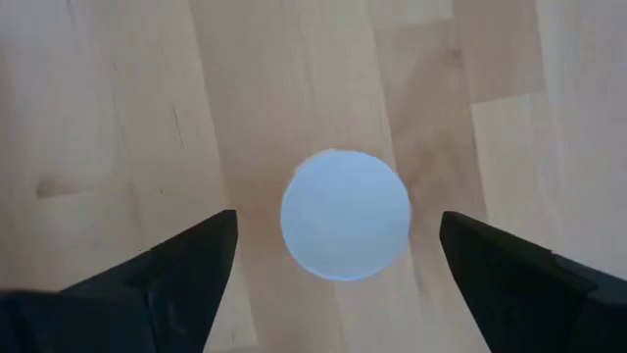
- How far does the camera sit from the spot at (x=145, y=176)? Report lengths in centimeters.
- Approximately 16.6 centimeters.
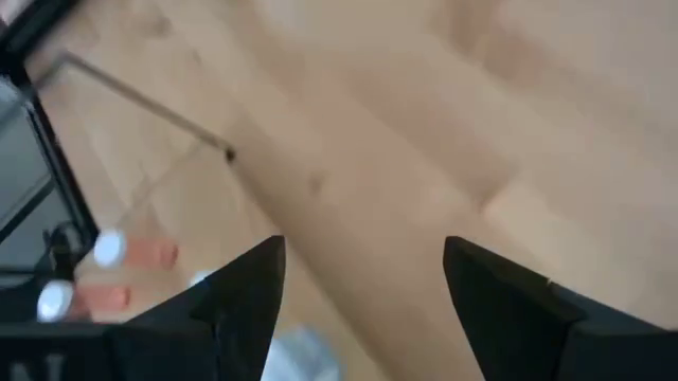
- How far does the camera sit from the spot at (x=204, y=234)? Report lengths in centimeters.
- Approximately 30.8 centimeters.
